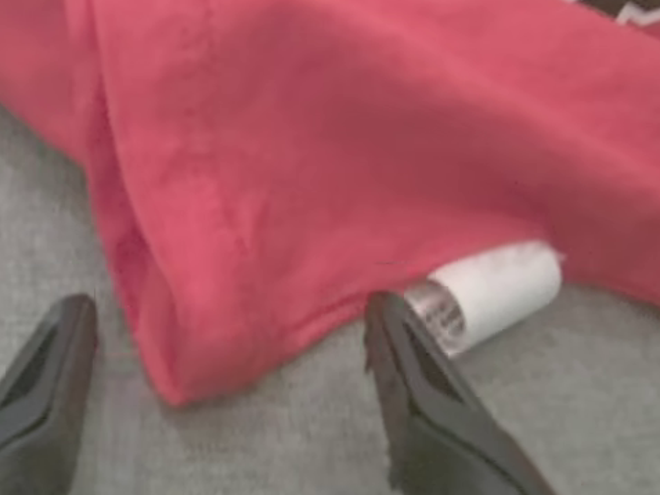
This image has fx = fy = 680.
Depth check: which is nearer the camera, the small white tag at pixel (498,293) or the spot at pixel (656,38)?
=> the small white tag at pixel (498,293)
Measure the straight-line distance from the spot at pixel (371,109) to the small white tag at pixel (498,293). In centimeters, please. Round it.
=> 4cm
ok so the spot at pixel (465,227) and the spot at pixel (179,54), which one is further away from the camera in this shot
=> the spot at pixel (465,227)
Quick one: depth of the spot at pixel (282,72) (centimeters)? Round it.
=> 11cm
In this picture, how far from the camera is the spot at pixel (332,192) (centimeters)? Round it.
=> 12cm
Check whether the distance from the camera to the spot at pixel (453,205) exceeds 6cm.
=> yes
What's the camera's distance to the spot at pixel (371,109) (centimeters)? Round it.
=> 12cm
